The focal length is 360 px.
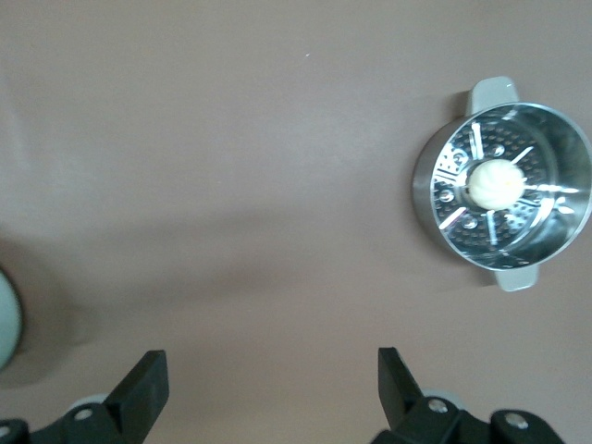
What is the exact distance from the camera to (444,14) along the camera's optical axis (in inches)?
21.24

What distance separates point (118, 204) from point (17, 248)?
182 millimetres

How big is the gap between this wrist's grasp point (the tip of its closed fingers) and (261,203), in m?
0.420

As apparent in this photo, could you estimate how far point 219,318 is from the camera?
1.953 ft

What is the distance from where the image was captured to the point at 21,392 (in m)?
0.603

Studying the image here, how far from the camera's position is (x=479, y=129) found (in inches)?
22.15

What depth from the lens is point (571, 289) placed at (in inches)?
23.80

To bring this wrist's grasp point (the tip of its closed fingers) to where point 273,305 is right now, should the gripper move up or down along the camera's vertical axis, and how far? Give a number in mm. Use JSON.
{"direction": "down", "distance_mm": 77}

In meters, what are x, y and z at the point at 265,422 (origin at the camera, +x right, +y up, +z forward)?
(-0.058, -0.348, 0.623)

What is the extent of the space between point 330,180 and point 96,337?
0.467 m

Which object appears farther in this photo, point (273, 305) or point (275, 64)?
point (273, 305)

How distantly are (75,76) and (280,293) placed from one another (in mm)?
462

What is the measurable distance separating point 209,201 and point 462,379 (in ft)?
1.744

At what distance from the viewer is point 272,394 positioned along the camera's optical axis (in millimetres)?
616

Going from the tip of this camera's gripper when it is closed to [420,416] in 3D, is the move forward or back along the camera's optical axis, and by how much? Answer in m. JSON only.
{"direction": "back", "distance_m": 0.064}

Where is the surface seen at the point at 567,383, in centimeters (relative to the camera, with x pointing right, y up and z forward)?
(47.7, -28.3, 62.8)

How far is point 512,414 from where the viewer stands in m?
0.097

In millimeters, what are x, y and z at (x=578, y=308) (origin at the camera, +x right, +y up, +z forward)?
(482, -146, 610)

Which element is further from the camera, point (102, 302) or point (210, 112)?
point (102, 302)

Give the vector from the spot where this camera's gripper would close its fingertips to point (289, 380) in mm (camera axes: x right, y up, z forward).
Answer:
(-5, -211, 449)

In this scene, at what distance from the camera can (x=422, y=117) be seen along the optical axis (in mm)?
559

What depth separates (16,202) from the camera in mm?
561

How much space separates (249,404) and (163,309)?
0.730ft

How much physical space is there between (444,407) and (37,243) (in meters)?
0.658
